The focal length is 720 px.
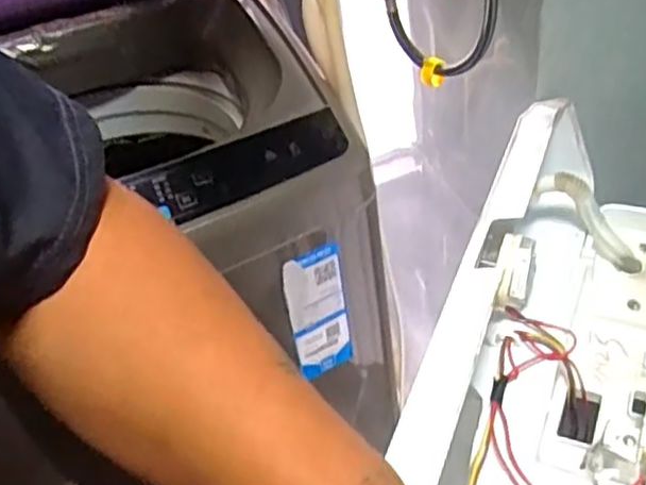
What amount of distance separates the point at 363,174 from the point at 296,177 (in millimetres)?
87

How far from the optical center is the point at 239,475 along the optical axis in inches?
11.95

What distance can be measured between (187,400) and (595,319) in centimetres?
36.5

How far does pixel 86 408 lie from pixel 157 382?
0.117ft

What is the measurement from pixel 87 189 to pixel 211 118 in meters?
0.654

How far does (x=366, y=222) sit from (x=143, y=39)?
0.424 m

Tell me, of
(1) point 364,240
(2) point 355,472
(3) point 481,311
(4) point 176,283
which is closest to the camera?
(2) point 355,472

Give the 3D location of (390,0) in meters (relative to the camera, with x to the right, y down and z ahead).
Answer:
(0.066, -0.240, 0.691)

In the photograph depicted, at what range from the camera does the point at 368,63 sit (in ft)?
3.887

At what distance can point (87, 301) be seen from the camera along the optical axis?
0.315m

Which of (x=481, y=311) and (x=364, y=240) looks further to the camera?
(x=364, y=240)

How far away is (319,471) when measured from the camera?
11.48 inches

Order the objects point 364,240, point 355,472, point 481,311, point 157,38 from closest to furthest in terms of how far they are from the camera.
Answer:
point 355,472, point 481,311, point 364,240, point 157,38

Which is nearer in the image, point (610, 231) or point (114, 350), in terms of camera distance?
point (114, 350)

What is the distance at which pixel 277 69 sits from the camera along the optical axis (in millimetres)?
832

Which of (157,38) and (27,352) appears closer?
(27,352)

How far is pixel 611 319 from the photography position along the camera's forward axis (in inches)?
21.85

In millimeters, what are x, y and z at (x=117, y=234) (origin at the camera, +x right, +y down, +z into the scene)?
(-91, -4, 331)

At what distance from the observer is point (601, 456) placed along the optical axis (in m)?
0.454

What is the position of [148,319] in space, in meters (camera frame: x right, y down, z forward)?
(-0.073, 0.032, 0.315)

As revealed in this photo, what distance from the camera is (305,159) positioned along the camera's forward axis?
0.676m

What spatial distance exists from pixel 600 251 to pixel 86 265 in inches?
16.96

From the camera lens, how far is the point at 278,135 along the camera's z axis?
677 mm
